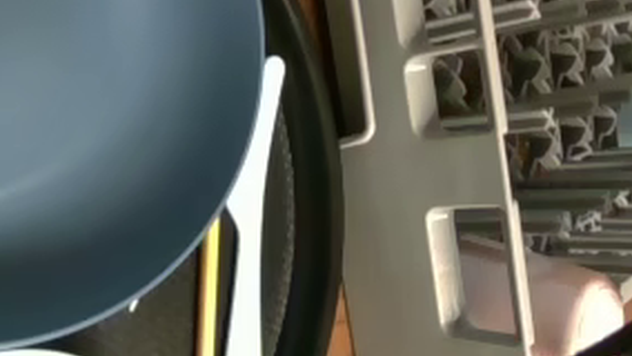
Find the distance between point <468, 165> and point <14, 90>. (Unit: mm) 188 millimeters
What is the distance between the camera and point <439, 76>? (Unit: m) 0.34 meters
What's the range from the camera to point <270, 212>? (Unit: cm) 34 centimeters
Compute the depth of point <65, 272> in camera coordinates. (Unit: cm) 24 centimeters
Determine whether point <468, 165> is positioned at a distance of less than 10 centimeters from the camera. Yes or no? No
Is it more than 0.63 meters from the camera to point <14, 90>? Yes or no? No
